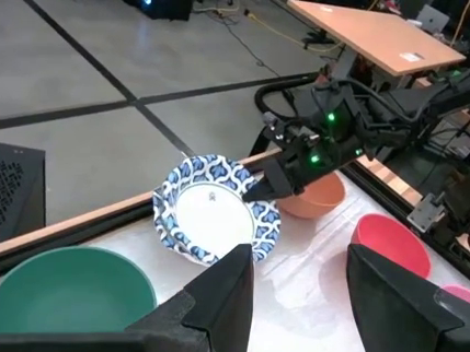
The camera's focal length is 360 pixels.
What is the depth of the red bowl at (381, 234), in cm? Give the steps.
Real span ≈ 14.6 cm
Edge pixels: (357, 223), (429, 259)
Apparent span = √((429 - 357)² + (259 - 223)²) = 80 px
Depth = focal length · real span / apparent span = 360 · 14.6 / 80 = 65.7 cm
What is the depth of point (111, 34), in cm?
272.6
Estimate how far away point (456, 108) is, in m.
0.503
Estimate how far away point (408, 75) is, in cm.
217.4
